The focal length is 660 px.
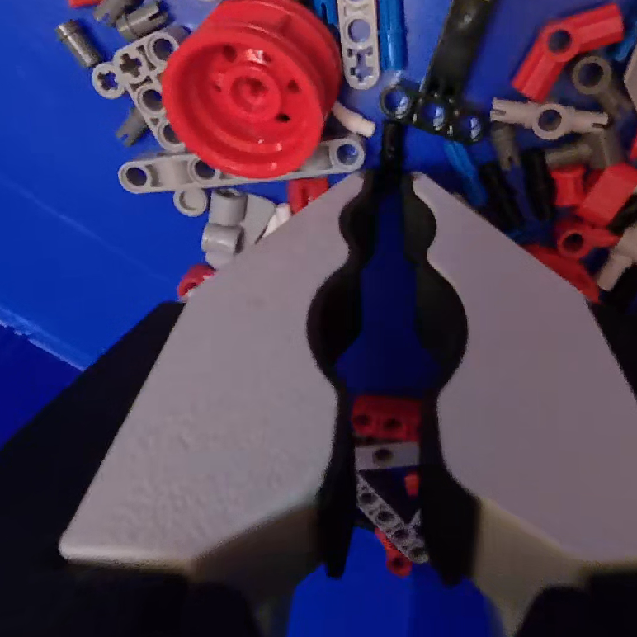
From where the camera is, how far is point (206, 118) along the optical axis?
0.430 feet

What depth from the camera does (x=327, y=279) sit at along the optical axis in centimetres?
10.1

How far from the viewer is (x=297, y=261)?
107 mm

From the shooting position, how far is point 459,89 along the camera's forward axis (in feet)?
0.431

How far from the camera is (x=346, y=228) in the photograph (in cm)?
11.5

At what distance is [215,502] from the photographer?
7.3 centimetres

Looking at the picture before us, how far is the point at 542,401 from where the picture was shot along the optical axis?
0.262 feet

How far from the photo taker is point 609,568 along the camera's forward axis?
63mm
